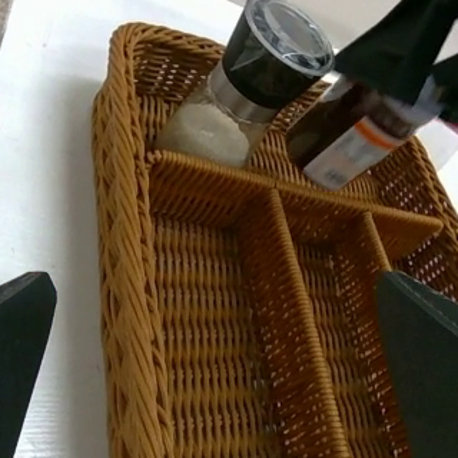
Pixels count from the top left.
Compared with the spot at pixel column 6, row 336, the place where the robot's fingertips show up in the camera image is higher.
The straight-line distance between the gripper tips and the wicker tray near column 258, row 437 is 7.7 inches.
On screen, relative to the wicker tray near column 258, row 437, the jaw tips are higher.
